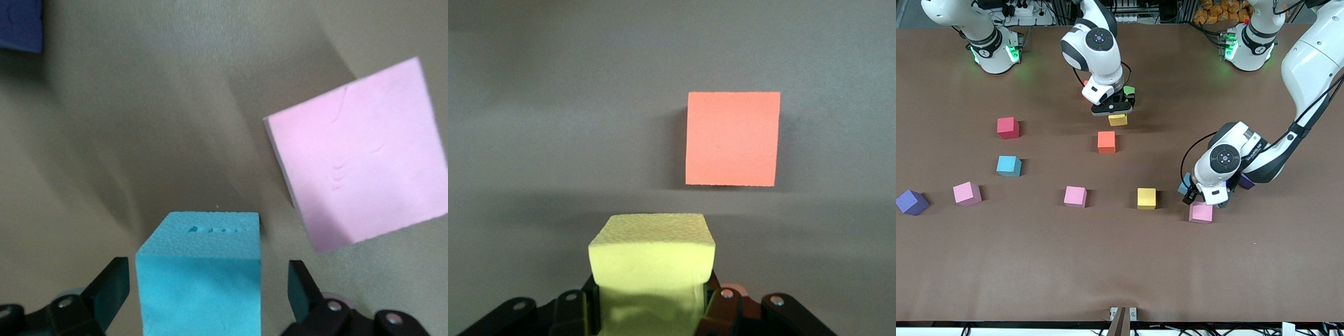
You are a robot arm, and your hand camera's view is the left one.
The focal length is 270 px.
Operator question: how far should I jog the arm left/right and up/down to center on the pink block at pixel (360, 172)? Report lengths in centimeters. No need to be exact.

6 right / 7 up

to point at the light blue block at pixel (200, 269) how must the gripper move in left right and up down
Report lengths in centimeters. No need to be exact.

0 left / 2 up

